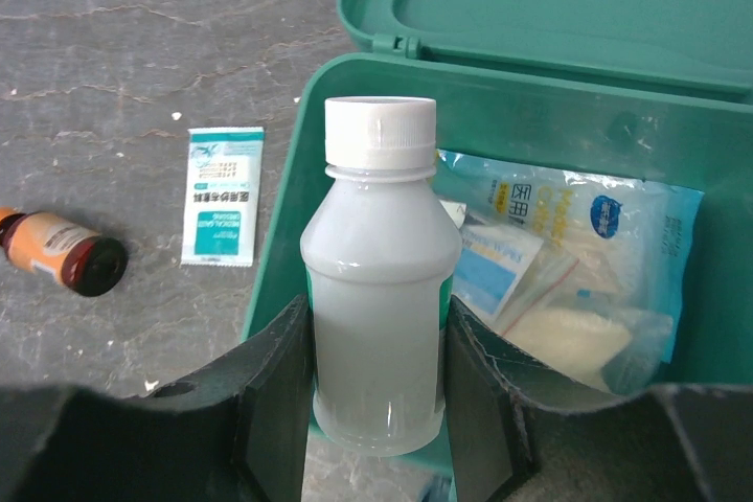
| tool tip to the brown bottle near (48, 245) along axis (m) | 0.114 |
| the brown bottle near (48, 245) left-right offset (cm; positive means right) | -22.5 |
